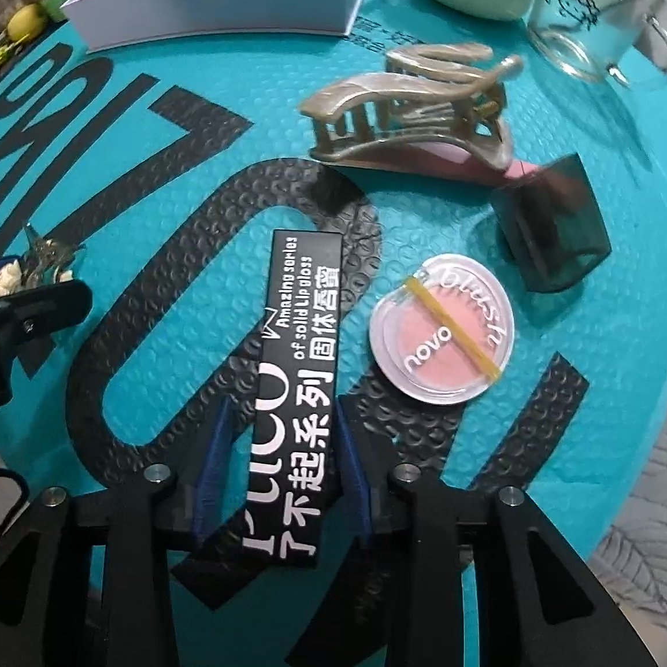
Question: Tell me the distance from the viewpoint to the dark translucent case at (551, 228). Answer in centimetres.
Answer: 10.1 centimetres.

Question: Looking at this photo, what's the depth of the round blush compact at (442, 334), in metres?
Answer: 0.116 metres.

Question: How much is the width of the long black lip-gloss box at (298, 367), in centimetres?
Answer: 2.4 centimetres.

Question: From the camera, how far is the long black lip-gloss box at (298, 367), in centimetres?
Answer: 11.2 centimetres.

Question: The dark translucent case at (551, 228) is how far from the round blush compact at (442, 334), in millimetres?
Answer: 60 millimetres.

